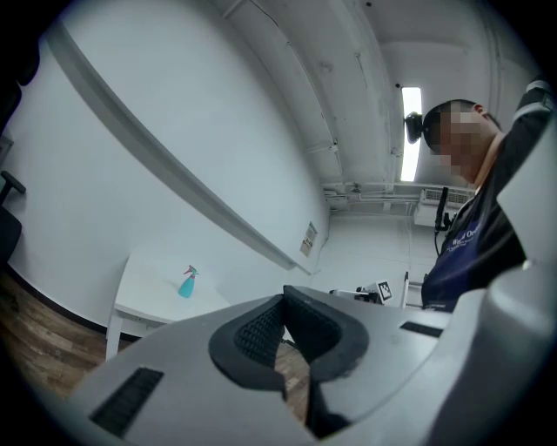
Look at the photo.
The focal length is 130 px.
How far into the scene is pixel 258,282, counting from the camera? 1.55m
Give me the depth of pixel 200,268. 0.99m
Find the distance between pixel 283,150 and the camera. 1.47m
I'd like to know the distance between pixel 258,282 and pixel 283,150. 1.66m
